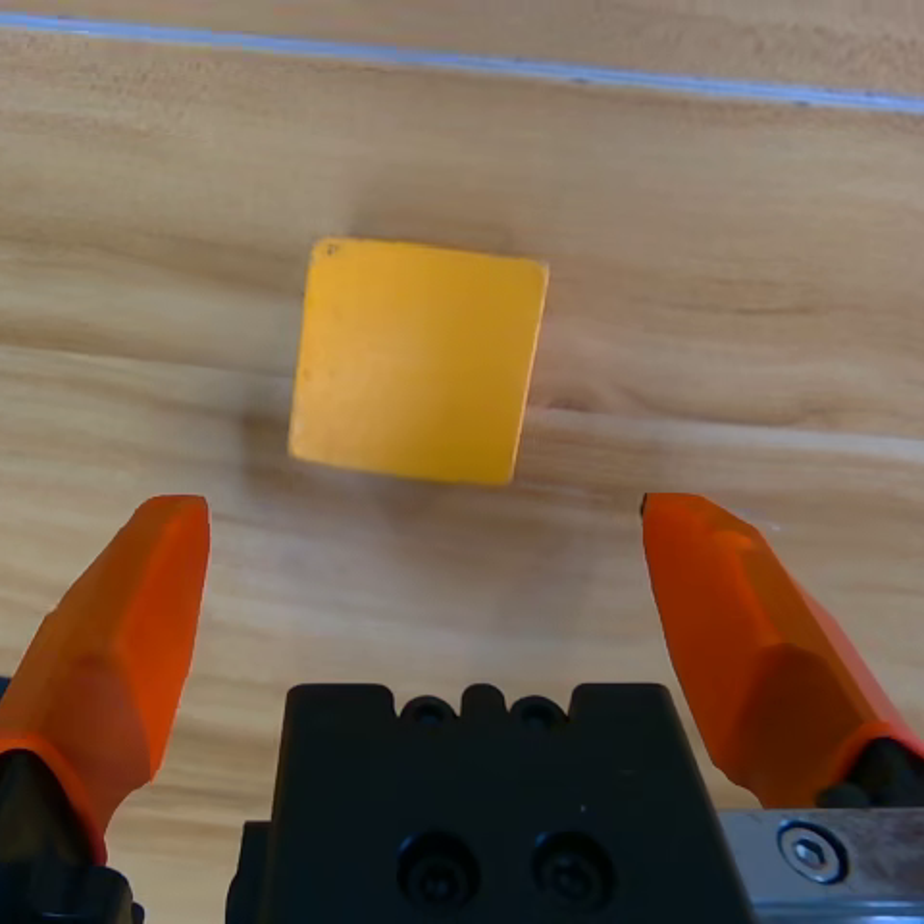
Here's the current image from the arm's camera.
Question: Compared to 2 cm, is the yellow cube wider? True or false?
Answer: True.

